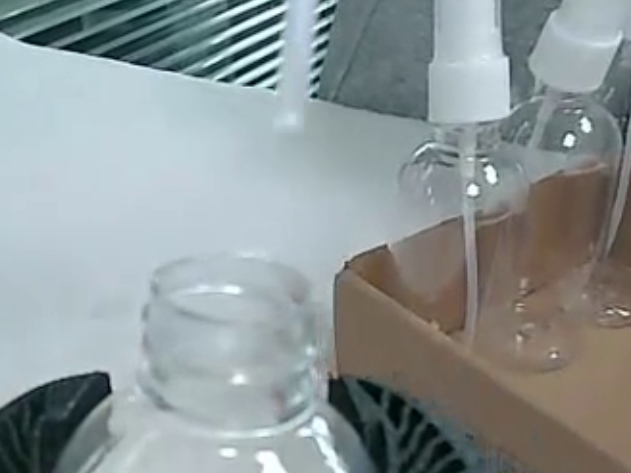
the surface at x=45, y=364 depth (from camera) ... 347 mm
the surface at x=574, y=33 or the surface at x=147, y=281 nearer camera ... the surface at x=574, y=33
the surface at x=104, y=83 camera distance ... 648 mm
the surface at x=574, y=33 to the surface at x=147, y=281 dist ... 215 mm
the surface at x=360, y=45 z distance from camera ... 550 mm
sensor-to-surface at x=2, y=345 distance ... 358 mm
3D dist the surface at x=104, y=83 to the surface at x=45, y=364 ... 348 mm
distance from camera to the surface at x=395, y=127 ... 553 mm
